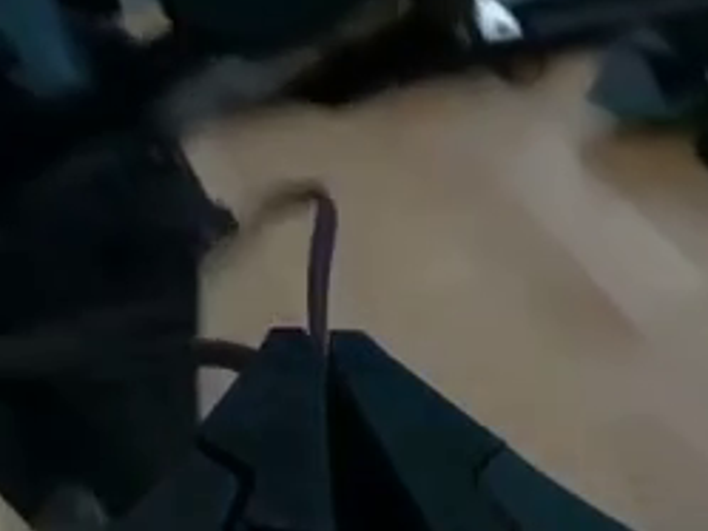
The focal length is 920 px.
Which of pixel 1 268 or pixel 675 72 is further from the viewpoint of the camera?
pixel 675 72

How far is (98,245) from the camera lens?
0.146 m

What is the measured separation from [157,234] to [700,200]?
37.3 centimetres

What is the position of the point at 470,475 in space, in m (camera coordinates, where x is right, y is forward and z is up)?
(0.008, 0.071, -0.015)

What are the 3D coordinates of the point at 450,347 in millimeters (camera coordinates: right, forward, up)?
(37, 386, -33)

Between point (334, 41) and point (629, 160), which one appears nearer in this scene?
point (334, 41)

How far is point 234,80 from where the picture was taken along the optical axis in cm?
14.5

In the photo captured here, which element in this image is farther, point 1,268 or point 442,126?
point 442,126

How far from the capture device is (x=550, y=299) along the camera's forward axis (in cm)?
41.1

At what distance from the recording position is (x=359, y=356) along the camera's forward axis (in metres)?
0.096

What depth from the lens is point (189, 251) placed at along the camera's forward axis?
16.2 centimetres

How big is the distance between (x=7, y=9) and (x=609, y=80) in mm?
415

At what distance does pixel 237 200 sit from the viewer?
477 millimetres

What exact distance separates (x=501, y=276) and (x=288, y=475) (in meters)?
0.361

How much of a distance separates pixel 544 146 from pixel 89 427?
0.402m

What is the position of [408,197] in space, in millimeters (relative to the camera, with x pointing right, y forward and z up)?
(26, 476, 35)

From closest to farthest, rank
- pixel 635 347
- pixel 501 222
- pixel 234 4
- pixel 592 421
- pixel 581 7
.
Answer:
pixel 234 4 → pixel 592 421 → pixel 635 347 → pixel 501 222 → pixel 581 7

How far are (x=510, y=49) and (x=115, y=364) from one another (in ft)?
1.554

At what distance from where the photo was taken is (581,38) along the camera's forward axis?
0.597m

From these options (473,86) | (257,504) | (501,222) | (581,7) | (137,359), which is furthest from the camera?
(581,7)

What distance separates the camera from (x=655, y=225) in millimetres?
451

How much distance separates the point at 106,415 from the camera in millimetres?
149

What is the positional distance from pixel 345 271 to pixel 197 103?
0.280 m
